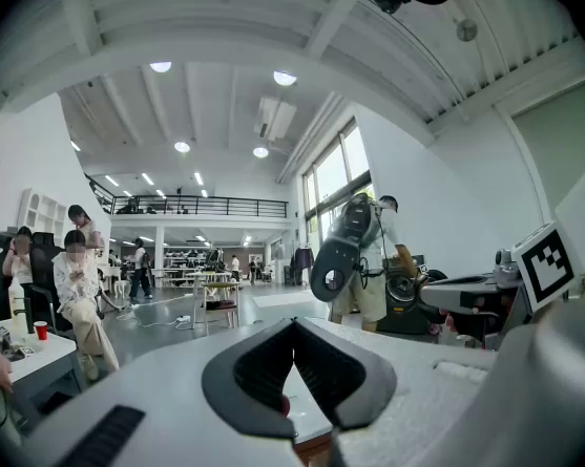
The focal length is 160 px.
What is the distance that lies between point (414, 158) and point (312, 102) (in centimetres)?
315.6

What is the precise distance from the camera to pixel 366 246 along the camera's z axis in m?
1.085

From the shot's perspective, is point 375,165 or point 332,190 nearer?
point 375,165

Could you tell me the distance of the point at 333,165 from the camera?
4088 millimetres

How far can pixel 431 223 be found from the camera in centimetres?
173.5

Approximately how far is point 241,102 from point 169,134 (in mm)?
2897

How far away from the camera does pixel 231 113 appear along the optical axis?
13.322 feet

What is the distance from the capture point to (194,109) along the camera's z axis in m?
3.813

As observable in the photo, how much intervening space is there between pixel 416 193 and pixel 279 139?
4.556 metres

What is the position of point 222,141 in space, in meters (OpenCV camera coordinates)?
(-2.594, -3.420, 5.217)

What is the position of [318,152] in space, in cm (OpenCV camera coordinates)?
(76.9, -241.4, 445.4)

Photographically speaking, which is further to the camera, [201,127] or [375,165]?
[201,127]

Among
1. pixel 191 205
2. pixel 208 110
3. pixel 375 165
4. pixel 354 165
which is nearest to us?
pixel 375 165

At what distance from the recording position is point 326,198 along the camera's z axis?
168.36 inches

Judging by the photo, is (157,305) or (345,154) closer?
(157,305)

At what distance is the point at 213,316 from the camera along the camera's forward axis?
215.7 centimetres

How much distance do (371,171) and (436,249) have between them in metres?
1.714

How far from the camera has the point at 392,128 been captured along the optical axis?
2141mm

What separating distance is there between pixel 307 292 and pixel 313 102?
16.416ft

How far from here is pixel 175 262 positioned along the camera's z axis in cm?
467.1

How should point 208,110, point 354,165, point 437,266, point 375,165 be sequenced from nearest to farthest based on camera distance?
point 437,266 → point 375,165 → point 354,165 → point 208,110

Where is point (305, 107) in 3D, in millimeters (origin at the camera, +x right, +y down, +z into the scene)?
(324, -3438, 3729)

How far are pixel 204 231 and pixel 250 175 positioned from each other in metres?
2.766
